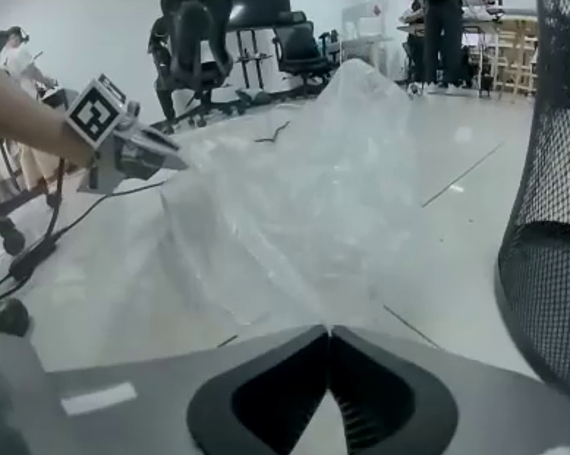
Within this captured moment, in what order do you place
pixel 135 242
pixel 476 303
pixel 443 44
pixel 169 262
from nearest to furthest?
pixel 476 303
pixel 169 262
pixel 135 242
pixel 443 44

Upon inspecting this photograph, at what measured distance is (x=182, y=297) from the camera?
229mm

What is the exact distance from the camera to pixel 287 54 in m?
2.39

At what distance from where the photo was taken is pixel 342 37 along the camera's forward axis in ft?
8.46

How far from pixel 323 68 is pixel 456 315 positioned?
3.18 metres

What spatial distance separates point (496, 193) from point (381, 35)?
3.49 meters

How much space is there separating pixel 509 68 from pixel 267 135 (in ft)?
17.93

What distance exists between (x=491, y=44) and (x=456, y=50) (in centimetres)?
323.0

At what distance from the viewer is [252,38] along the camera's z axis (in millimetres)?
2499

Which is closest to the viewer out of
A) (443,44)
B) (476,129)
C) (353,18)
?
(476,129)

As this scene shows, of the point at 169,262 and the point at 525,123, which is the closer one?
the point at 169,262

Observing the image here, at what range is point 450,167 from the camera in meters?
0.30

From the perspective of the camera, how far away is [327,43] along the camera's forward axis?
286.8cm

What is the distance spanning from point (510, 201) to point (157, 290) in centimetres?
45.4

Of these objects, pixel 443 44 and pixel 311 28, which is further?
pixel 311 28

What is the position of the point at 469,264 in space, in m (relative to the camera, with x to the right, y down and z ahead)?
(0.162, 0.034, 0.152)

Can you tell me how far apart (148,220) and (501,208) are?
1.779ft

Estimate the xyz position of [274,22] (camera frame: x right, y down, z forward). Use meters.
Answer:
(-0.262, -2.633, 2.273)

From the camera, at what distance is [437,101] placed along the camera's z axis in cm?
109.6

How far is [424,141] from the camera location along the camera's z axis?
0.44m

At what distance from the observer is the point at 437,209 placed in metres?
0.22

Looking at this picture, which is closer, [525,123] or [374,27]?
[525,123]

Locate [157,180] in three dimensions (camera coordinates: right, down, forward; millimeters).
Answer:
(-341, -121, 563)
